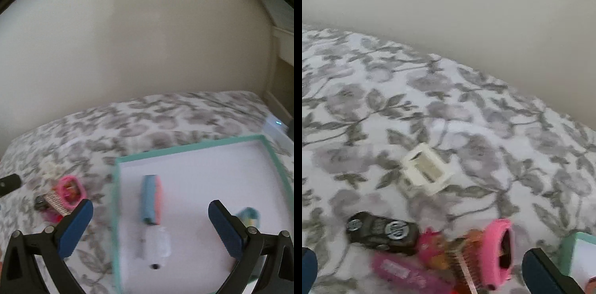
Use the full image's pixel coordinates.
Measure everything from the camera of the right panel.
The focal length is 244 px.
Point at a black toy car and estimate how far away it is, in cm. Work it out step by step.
Location: (382, 233)
Edge pixels: (378, 250), (386, 216)
Span in the image = √((386 - 378)² + (250 - 216)²) = 35 px
True span ≈ 3.3 cm
Distance from the camera = focal length · true span / span in the image = 244 · 3.3 / 35 = 23.0 cm
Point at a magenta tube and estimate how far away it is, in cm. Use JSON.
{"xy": [407, 274], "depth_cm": 20.6}
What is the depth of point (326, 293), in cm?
20.6
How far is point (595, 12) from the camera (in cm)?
25.0
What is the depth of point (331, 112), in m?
0.325
